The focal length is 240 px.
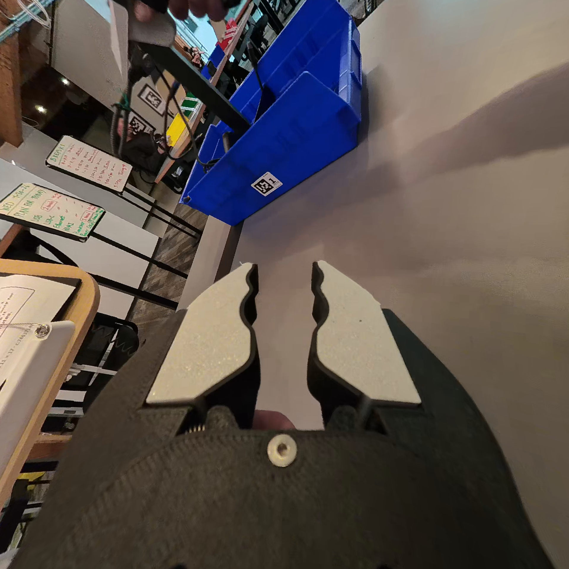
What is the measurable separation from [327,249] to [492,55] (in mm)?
216

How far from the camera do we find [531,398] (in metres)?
0.117

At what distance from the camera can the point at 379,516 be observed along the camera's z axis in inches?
1.60

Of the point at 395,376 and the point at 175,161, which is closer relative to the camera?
the point at 395,376

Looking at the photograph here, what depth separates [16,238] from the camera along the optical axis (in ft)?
3.669

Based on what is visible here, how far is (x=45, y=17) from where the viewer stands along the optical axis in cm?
362.2

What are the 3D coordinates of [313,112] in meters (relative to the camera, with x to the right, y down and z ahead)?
(0.031, -0.181, 0.252)

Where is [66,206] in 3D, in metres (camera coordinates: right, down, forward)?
(-1.048, -0.374, 1.149)

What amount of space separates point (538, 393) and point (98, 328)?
2.078 meters

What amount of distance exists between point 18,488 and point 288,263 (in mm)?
2185

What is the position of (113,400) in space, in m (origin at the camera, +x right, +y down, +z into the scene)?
(-0.044, 0.030, 0.062)

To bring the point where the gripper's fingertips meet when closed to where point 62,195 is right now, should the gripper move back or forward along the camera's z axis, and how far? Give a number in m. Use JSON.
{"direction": "forward", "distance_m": 1.027}

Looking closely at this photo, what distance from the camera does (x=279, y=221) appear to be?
35.2 cm

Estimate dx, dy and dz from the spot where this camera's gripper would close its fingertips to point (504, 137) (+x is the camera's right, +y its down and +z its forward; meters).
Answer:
(0.160, -0.096, 0.031)

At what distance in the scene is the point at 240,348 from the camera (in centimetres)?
7.6

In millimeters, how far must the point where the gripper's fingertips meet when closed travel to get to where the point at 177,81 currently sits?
321

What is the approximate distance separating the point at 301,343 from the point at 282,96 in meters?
0.247

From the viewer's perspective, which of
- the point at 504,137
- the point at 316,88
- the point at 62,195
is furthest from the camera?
the point at 62,195

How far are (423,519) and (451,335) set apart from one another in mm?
137

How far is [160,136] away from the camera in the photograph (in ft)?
8.459

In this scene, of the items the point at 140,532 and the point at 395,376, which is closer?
the point at 140,532

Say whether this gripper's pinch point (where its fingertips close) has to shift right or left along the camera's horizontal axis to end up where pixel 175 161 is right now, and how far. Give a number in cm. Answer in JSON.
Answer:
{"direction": "left", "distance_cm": 95.6}

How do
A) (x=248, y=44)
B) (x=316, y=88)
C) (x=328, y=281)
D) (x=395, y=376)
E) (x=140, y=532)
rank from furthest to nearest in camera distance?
(x=248, y=44), (x=316, y=88), (x=328, y=281), (x=395, y=376), (x=140, y=532)

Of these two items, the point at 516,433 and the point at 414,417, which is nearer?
the point at 414,417

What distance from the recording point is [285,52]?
36.6cm

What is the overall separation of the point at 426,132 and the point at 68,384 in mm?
2191

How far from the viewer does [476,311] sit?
0.477ft
